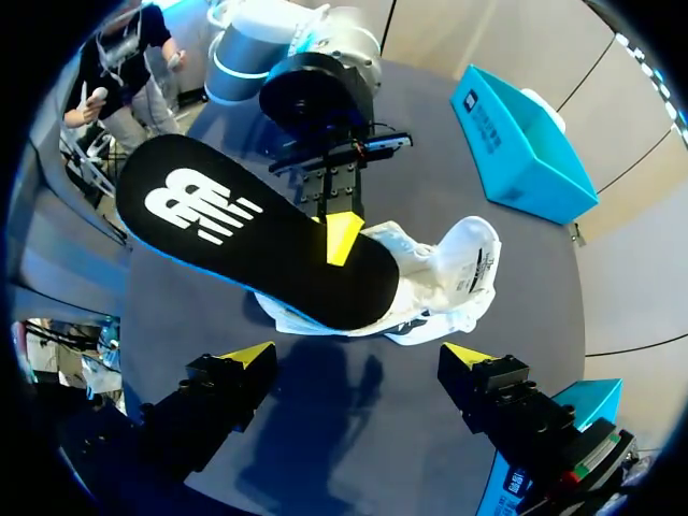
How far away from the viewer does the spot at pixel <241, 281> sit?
10.2 centimeters
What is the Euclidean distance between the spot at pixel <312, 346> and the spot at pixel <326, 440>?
12.9 centimeters
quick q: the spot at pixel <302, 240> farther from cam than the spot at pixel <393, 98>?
No
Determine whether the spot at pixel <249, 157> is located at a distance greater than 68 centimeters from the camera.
No
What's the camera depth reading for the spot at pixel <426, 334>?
24.7 centimeters
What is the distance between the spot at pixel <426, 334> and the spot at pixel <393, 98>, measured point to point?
52.1 centimeters
